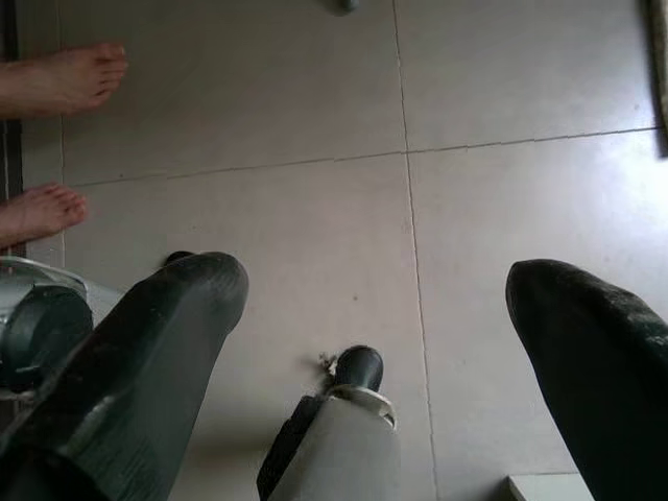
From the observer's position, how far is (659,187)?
1.938 ft

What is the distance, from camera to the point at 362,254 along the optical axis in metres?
0.636

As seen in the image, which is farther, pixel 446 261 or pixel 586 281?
pixel 446 261

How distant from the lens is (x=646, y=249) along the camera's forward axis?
1.920ft

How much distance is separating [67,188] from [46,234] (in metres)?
0.084

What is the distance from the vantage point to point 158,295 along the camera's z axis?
2.78 inches

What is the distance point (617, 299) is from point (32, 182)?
0.873m

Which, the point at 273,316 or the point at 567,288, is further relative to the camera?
the point at 273,316

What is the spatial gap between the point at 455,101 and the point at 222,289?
0.624 m

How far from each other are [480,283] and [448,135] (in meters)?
0.225

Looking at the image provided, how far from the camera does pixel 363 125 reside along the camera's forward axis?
2.127ft

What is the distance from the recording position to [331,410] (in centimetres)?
28.1

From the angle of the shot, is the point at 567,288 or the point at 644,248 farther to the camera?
the point at 644,248

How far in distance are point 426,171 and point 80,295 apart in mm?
472

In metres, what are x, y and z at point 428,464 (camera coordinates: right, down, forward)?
(0.137, 0.315, 0.606)

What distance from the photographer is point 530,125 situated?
0.618 m

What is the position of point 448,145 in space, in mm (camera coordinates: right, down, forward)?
(172, -150, 630)

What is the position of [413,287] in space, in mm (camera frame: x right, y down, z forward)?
(119, 61, 623)

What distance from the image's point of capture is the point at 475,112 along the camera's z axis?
2.060ft

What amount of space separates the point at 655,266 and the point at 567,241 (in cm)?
12.0

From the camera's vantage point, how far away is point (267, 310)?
64.8 centimetres
